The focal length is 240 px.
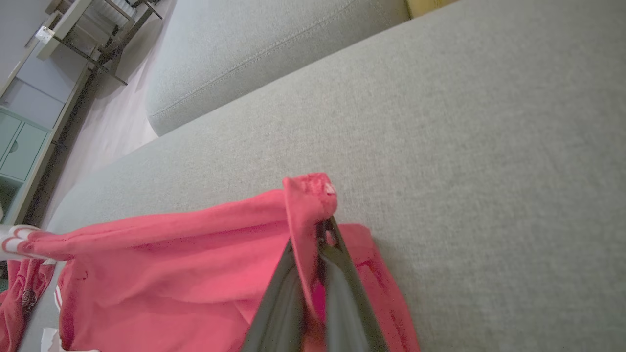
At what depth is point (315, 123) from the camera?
0.22 m

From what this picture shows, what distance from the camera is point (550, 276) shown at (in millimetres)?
111

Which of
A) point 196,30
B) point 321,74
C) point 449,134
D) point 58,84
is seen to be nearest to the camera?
point 449,134

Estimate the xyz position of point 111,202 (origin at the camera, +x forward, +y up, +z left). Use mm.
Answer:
(348, -10, 297)

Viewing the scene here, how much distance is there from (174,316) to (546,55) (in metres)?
0.33

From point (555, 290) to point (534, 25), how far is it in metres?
0.18

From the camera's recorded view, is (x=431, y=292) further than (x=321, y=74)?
No

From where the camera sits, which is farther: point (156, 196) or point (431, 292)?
point (156, 196)

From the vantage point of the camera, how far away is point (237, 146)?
25.5cm

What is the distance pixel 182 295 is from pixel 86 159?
2010mm

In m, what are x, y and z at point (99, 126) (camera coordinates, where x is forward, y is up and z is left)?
(1.677, 0.491, 1.528)

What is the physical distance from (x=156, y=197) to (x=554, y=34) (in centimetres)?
39.5

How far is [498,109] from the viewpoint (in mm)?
150

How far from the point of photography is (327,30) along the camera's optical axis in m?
0.36

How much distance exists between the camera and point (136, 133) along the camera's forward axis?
132.1 centimetres

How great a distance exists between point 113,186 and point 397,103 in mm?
425

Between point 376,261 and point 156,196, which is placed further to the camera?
point 156,196

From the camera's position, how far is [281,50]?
1.260ft

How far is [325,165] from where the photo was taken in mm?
191

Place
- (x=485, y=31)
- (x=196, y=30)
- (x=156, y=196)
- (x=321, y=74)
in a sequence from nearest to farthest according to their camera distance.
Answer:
1. (x=485, y=31)
2. (x=321, y=74)
3. (x=156, y=196)
4. (x=196, y=30)

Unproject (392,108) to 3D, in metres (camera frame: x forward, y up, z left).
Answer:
(0.185, 0.067, -0.061)

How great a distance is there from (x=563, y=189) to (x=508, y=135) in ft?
0.14

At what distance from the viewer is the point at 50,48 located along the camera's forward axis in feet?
4.61
